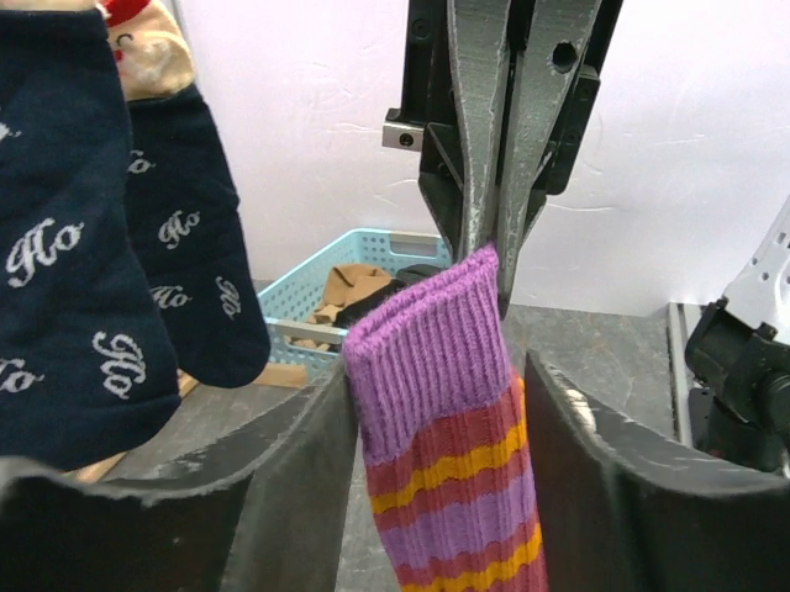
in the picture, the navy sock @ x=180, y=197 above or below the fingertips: Above.
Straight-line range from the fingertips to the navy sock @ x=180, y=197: 25 centimeters.
